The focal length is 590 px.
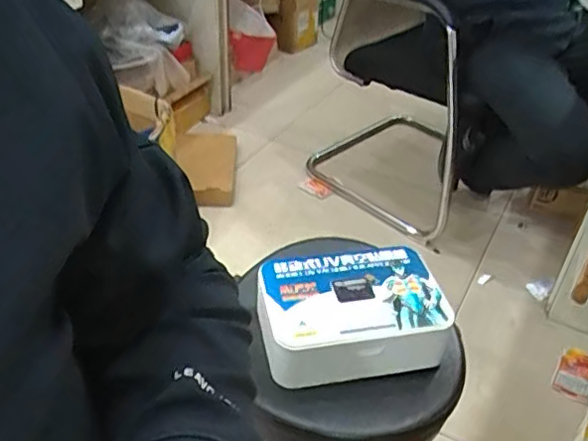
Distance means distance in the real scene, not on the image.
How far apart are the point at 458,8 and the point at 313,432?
1005 mm

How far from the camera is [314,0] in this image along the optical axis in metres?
2.75

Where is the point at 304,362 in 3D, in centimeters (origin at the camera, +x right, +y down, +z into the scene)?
(1.2, 16.6, 69.4)

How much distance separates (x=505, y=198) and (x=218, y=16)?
3.839ft

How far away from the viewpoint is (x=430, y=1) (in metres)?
1.34

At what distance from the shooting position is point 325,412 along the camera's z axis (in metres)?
0.69

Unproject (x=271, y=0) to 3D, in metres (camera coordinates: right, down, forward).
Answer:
(-0.093, -0.913, 2.448)

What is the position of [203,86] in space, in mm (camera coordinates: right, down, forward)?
(-345, -507, 2239)

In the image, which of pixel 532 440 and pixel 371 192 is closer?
pixel 532 440

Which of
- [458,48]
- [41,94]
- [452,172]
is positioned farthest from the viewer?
[452,172]

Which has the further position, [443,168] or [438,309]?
[443,168]

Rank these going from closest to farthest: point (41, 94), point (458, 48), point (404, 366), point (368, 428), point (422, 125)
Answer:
point (41, 94), point (368, 428), point (404, 366), point (458, 48), point (422, 125)

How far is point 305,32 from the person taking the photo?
2.80 metres

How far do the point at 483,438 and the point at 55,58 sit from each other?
122.2cm

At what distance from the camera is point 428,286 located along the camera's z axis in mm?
761

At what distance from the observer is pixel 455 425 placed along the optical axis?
4.156 ft

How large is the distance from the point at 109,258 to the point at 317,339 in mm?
446

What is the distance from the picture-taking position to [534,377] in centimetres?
136.6

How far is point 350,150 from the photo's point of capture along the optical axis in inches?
83.30

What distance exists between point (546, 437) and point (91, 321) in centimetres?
117.5

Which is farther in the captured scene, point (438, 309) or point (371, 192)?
point (371, 192)

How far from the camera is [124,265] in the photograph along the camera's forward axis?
0.29m

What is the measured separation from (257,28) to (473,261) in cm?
134.0
